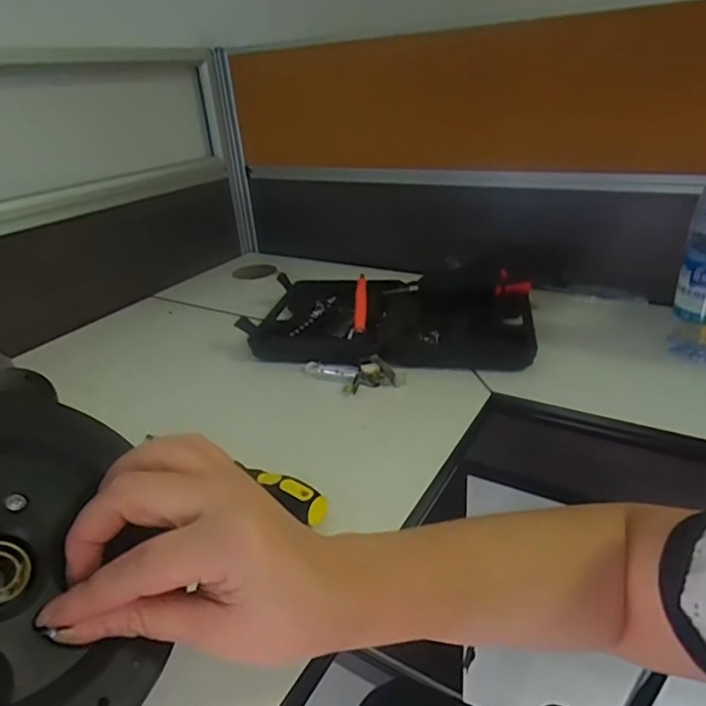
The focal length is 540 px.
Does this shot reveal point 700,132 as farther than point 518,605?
Yes

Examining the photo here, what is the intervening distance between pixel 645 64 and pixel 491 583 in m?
0.532

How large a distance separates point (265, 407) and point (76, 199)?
1.593ft

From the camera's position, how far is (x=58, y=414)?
254mm

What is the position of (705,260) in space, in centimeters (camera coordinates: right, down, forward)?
(34.9, -9.2, 53.3)

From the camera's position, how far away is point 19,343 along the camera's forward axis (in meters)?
0.735

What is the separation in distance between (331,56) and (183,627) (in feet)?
2.186

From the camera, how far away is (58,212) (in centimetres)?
77.6

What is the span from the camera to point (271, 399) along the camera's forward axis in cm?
58.3

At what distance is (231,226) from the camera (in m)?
1.040

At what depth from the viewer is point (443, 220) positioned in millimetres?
834

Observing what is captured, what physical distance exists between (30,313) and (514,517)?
27.53 inches

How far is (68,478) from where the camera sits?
0.242 metres

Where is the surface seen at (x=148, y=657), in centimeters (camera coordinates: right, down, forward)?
(-8.4, 12.5, 22.0)

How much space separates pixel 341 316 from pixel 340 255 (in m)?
0.350

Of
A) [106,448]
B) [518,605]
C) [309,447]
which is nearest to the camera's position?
[106,448]

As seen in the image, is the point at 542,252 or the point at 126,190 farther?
the point at 126,190

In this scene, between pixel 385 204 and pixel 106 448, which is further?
pixel 385 204

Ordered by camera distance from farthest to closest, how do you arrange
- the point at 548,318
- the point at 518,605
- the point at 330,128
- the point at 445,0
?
the point at 330,128 > the point at 548,318 > the point at 445,0 > the point at 518,605

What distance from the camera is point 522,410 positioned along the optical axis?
1.815ft

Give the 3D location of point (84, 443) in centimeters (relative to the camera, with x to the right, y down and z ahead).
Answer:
(-12.7, 4.3, 25.4)

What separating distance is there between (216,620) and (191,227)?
90.6 cm

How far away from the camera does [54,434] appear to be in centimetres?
24.7
